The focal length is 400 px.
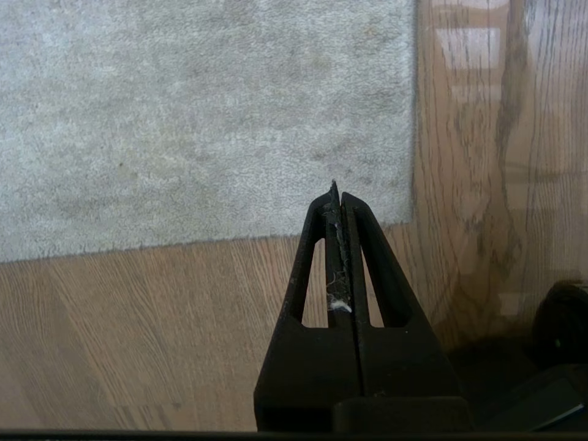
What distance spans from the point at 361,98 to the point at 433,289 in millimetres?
273

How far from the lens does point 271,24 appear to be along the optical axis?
39.9cm

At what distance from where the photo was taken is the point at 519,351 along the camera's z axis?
0.527 meters

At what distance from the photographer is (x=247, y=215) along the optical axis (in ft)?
1.570

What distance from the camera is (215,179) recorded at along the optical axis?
465mm

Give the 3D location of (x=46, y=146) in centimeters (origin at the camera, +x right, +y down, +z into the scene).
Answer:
(-28.8, -8.6, 46.5)

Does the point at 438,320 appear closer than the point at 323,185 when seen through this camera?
No

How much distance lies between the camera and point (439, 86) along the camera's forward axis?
0.424m

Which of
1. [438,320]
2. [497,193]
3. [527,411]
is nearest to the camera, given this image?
[527,411]

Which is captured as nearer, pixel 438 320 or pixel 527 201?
pixel 527 201

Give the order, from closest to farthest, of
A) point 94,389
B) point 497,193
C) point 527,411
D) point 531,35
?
point 527,411
point 531,35
point 497,193
point 94,389

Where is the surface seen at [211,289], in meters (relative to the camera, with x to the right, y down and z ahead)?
(-0.112, 0.095, 0.538)

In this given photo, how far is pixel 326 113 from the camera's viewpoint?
427mm

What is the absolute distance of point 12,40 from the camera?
0.419 meters

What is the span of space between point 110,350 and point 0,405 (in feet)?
0.869

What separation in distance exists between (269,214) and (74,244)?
0.861ft

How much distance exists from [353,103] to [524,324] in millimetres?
396

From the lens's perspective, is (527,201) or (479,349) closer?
(527,201)

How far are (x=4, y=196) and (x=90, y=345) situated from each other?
248 millimetres

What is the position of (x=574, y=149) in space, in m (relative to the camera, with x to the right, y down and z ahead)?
(0.323, -0.081, 0.443)

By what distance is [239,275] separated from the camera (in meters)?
0.529

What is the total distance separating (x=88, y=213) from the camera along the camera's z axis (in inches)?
19.54

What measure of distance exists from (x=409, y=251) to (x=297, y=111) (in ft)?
0.745
